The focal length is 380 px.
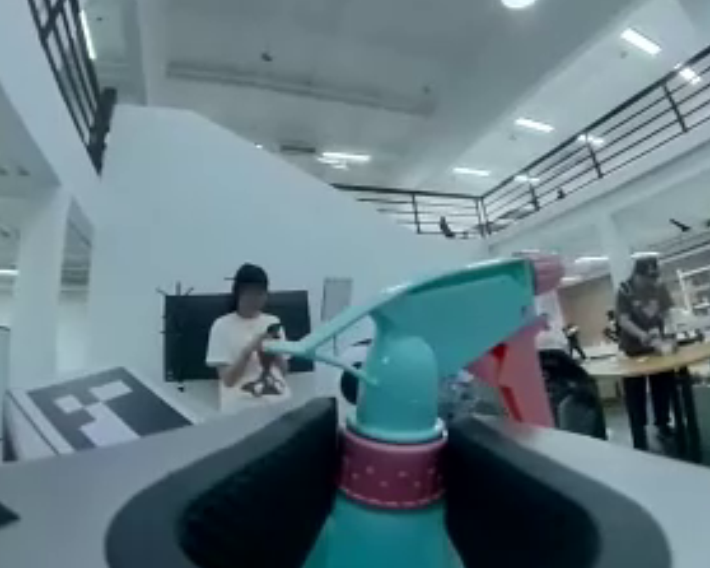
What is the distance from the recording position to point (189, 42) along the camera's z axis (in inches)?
147.06

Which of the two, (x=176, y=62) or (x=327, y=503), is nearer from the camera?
(x=327, y=503)

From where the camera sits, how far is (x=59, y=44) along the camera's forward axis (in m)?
1.97

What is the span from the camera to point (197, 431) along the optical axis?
0.09 meters

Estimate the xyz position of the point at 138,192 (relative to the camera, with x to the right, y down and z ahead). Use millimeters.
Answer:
(-1779, -694, 2899)

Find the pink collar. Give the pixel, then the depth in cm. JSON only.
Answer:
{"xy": [390, 469], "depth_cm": 9.6}

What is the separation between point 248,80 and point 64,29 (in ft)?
8.52

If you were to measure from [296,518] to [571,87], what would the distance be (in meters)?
5.75

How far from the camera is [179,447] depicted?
0.256 feet

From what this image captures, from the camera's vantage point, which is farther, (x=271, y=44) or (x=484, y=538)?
(x=271, y=44)

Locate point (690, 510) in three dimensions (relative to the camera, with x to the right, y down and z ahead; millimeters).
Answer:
(54, 41, 48)

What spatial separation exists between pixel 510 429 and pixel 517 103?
5.56m

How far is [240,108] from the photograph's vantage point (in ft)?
15.77

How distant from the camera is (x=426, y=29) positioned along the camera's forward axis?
3673 mm

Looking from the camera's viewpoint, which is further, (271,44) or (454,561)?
(271,44)

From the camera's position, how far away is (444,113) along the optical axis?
500.1 cm

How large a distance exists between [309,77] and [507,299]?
5019 mm

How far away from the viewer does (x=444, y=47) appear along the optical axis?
12.837 ft
